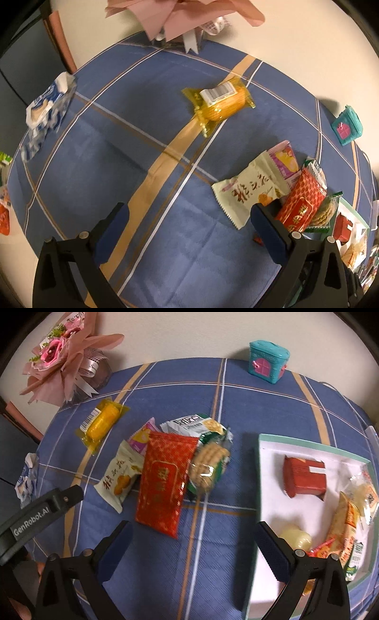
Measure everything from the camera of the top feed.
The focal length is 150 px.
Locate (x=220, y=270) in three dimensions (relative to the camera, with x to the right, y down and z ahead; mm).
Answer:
(39, 132, 140)

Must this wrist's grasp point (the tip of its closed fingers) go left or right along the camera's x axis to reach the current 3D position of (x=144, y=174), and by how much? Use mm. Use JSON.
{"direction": "left", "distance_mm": 56}

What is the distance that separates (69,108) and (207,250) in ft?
1.178

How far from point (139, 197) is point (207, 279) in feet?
0.440

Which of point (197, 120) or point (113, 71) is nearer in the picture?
point (197, 120)

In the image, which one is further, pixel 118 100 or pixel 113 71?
pixel 113 71

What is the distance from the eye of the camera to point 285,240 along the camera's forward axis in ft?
0.194

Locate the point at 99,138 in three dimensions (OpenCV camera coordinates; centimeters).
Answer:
(-13.8, -3.7, 19.2)

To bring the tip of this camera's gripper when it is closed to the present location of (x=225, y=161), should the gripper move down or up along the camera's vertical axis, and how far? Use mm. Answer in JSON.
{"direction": "up", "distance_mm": 36}

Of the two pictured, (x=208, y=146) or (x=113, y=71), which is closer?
(x=208, y=146)

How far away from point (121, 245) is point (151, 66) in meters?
0.334

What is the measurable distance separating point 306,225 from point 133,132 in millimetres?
274

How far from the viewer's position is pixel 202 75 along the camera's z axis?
0.249m

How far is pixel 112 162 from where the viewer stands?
0.181m

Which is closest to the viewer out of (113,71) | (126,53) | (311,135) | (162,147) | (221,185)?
(221,185)

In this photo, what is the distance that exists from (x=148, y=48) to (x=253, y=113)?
0.322 meters

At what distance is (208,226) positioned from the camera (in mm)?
160

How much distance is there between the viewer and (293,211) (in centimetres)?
13.9

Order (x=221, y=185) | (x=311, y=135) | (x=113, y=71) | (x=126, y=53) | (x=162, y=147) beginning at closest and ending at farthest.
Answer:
1. (x=221, y=185)
2. (x=162, y=147)
3. (x=311, y=135)
4. (x=113, y=71)
5. (x=126, y=53)

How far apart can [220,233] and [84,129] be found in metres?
0.262

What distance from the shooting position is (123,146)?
0.622ft

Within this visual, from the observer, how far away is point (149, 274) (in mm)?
134

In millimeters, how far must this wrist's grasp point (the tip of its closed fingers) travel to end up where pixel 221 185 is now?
55

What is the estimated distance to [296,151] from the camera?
200 millimetres

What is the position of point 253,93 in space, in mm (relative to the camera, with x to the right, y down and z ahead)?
(124, -134, 238)

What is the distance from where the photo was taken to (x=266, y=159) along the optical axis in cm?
16.8

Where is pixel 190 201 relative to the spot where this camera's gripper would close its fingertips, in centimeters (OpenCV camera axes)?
(0.2, 1.2, 3.8)
